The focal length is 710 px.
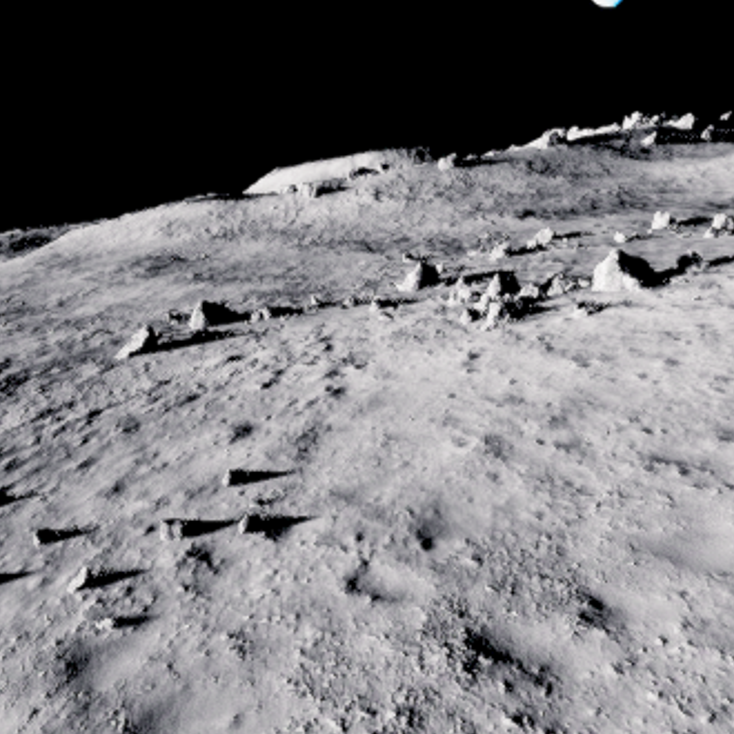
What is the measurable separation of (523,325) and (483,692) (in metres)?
13.9

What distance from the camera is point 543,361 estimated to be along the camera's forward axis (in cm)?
1465

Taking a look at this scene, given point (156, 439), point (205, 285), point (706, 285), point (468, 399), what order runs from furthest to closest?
point (205, 285), point (706, 285), point (156, 439), point (468, 399)

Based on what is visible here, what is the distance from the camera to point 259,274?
5456 centimetres

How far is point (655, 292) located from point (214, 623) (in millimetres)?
15608

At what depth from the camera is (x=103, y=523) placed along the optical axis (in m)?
10.4

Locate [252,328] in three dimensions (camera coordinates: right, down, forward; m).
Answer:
(-5.09, -1.70, 30.54)

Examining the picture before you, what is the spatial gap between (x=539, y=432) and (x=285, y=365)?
10630 millimetres

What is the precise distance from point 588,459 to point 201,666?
559 cm

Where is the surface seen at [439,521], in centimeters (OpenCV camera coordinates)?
(82, 183, 862)

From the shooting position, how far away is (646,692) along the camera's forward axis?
5483 millimetres

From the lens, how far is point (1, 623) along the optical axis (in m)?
7.89

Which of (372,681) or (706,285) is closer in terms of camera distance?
(372,681)

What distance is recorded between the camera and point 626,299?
1920 cm

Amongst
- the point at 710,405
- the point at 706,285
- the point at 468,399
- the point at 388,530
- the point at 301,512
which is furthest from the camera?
the point at 706,285

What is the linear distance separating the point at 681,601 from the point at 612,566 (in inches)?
30.7

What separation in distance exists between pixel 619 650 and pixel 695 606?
898 mm

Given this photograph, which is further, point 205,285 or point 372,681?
point 205,285

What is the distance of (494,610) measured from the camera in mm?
6729

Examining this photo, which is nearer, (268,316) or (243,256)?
(268,316)

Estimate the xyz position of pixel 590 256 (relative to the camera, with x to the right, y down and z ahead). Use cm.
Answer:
(1097, -552, 3670)

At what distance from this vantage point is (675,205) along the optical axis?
6694cm

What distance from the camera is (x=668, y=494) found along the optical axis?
27.3ft
